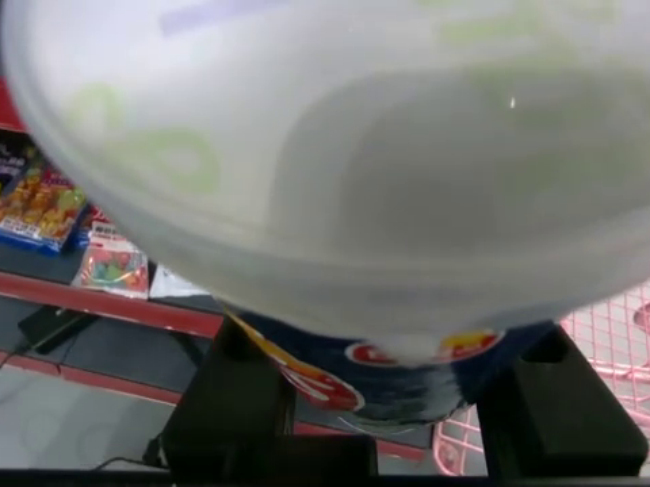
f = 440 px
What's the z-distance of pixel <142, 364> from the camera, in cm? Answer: 105.3 cm.
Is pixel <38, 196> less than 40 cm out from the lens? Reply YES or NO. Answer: NO.
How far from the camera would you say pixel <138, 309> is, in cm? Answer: 70.8 cm.
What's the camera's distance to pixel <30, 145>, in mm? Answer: 854 mm.
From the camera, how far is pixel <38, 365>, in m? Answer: 1.079 m.
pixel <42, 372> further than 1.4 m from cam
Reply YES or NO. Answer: NO.
